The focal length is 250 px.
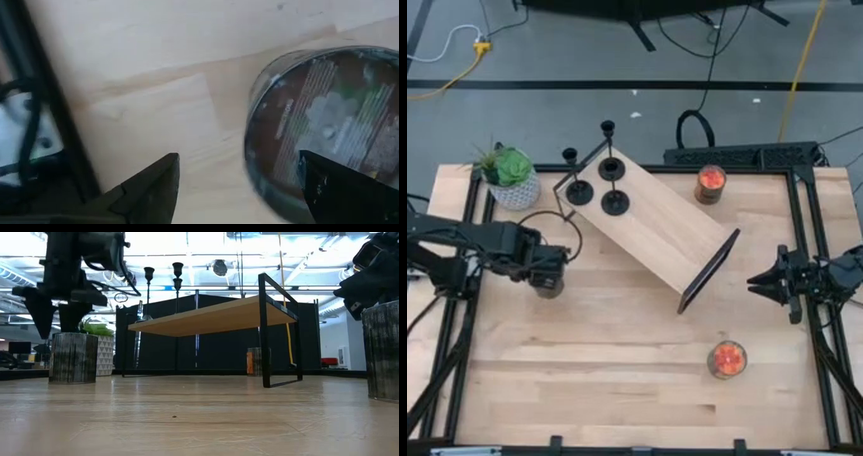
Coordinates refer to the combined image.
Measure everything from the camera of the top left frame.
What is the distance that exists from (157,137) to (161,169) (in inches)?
4.86

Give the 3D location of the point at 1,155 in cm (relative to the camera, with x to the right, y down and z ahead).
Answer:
(-15.1, 3.3, 19.8)

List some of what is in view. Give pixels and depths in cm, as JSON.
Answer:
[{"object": "grey jar candle", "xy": [351, 126], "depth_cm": 10.0}]

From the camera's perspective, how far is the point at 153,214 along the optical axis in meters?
0.075

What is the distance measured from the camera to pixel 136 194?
6.8 cm

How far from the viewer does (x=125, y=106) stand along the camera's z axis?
0.681 ft

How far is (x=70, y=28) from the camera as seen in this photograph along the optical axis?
0.199 meters

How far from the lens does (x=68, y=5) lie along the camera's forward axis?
0.641ft

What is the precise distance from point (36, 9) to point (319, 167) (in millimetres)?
227

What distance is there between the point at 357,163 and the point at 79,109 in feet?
0.675

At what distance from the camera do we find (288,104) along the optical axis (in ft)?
0.334

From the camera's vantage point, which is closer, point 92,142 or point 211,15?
point 211,15

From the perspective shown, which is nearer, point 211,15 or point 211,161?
point 211,15

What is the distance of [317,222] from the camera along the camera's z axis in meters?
0.086

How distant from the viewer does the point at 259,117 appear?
0.337 feet

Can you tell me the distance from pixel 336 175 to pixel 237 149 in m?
0.120

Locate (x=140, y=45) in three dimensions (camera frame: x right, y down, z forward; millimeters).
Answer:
(-43, -50, 191)

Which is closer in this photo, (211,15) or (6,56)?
(211,15)
